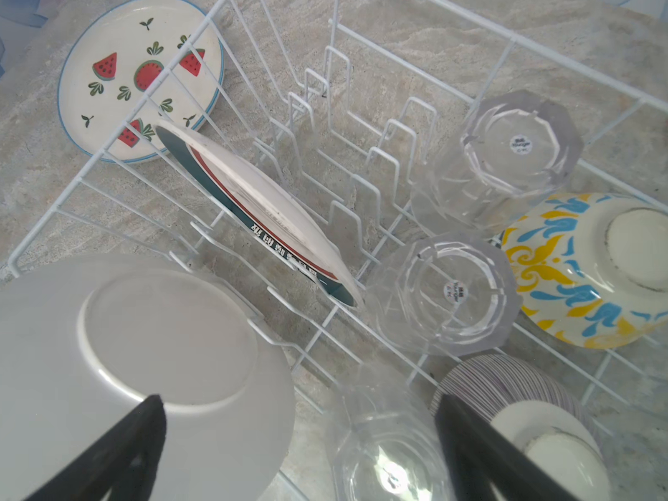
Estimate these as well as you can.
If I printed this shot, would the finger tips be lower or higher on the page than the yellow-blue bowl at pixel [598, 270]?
Lower.
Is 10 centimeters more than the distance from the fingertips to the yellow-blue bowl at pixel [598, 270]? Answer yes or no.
No.
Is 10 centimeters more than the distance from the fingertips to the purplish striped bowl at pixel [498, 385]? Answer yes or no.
No.
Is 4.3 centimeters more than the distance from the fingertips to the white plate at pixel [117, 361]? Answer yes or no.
No.
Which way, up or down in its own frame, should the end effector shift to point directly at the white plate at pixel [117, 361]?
Down.
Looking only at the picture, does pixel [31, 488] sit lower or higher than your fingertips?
Lower.
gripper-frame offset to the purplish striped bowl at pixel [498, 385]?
Right by 13.8 centimeters, down by 7.7 centimeters, forward by 7.0 centimeters.
